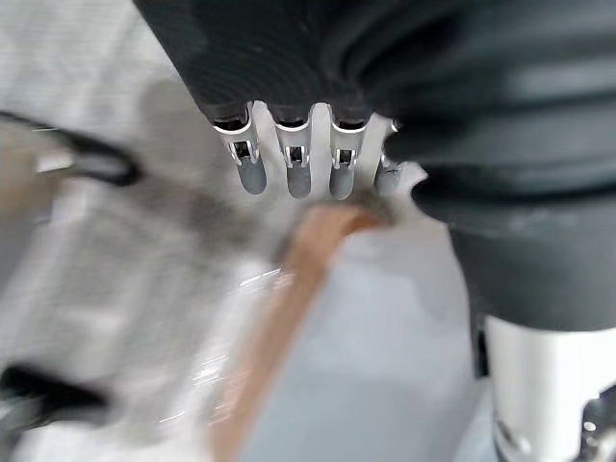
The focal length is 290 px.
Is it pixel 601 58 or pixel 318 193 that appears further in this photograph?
pixel 318 193

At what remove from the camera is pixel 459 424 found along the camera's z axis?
0.527ft

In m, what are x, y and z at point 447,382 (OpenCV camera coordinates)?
(0.080, 0.087, 0.178)

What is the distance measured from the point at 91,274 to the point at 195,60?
0.523 metres

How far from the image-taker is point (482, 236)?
0.052 m

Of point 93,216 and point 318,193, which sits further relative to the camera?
point 318,193

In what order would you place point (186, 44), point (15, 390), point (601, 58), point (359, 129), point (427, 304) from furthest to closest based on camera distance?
point (15, 390)
point (427, 304)
point (359, 129)
point (186, 44)
point (601, 58)

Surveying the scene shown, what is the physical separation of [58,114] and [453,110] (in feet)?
1.819

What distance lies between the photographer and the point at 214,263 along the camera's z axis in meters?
0.526

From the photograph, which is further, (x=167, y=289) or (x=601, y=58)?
(x=167, y=289)

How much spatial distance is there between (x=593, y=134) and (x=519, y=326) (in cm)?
3.3

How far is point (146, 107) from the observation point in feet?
1.488

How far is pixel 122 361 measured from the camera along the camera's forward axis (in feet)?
1.634

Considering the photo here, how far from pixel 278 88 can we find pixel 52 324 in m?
0.578

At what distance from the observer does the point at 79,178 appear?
1.423 feet

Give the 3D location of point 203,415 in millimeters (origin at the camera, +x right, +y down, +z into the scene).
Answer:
(-198, 308, 511)

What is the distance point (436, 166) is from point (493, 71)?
17mm

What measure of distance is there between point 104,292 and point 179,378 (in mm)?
204

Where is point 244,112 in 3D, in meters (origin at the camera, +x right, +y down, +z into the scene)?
(-0.026, -0.046, 0.104)

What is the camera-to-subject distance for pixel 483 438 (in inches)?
5.90

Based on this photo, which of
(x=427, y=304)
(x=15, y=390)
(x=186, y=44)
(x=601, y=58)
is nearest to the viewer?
(x=601, y=58)

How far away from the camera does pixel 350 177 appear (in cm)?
16.6

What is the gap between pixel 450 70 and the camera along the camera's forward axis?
1.75 inches
